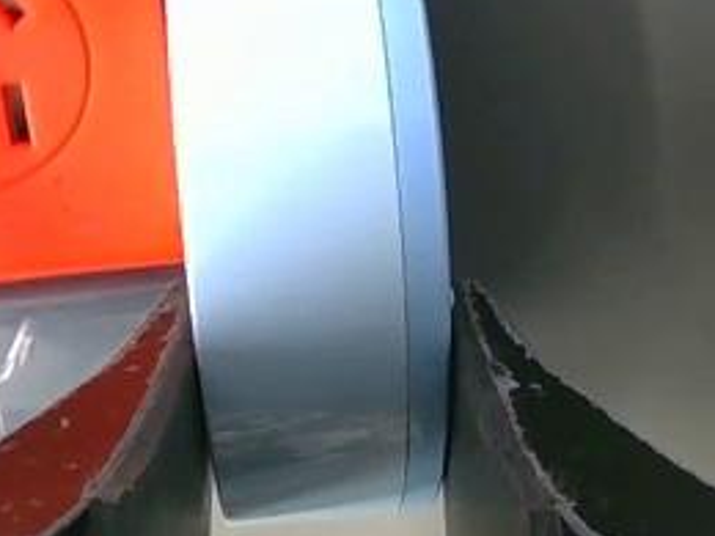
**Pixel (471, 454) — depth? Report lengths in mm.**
88mm

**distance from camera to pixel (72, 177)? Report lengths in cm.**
12.3cm

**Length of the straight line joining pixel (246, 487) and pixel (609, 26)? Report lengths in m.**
0.103m

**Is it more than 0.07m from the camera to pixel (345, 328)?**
yes

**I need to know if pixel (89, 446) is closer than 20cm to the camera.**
yes

